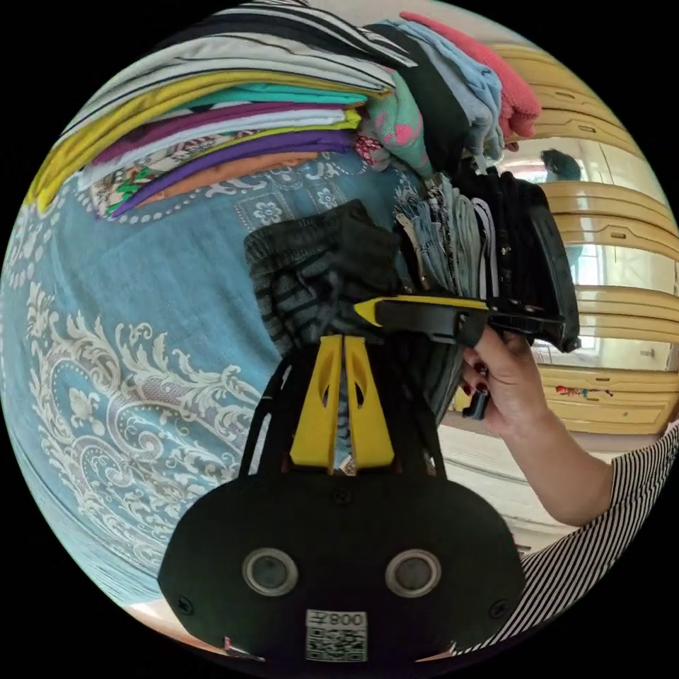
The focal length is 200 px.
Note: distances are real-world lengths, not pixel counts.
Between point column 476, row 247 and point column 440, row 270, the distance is 134 millimeters.
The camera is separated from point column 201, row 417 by 298 millimeters.
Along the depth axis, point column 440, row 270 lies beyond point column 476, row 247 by 97 millimeters.
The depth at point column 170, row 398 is 263 millimeters.
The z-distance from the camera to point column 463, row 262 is 497 millimeters.
